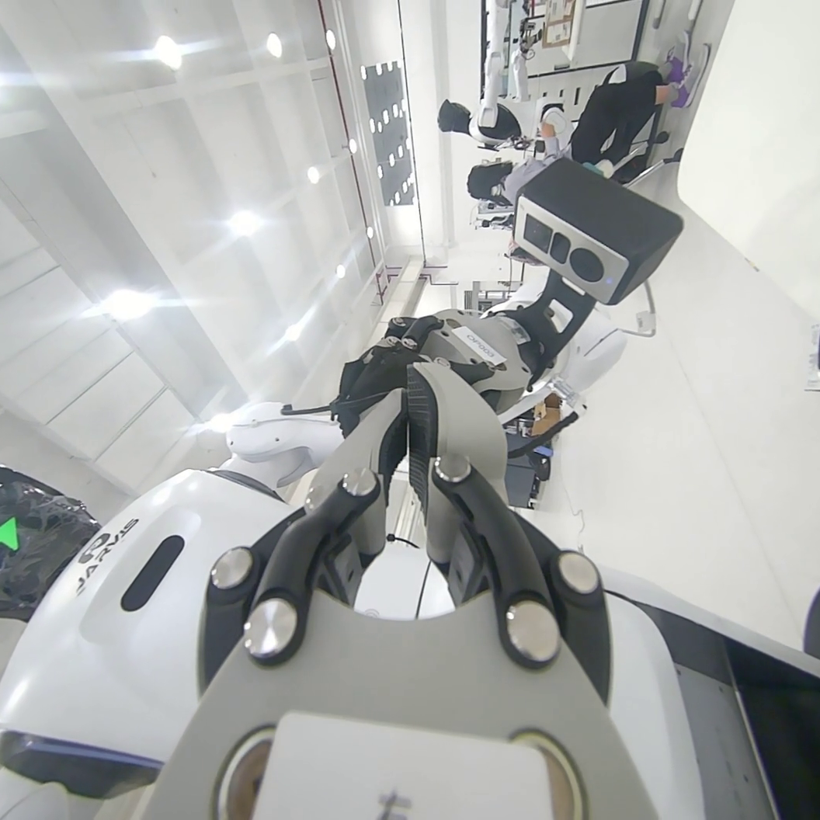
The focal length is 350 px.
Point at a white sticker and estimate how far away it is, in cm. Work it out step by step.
Pixel: (327, 767)
Edges: (267, 766), (546, 766)
Size in pixels = 546 - 267 = 279 px
Actual size ≈ 3.5 cm
Depth = focal length × actual size / size in pixels = 350 × 3.5 / 279 = 4.4 cm
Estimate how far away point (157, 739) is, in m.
0.293
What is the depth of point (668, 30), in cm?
206.6
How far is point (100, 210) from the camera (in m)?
2.771
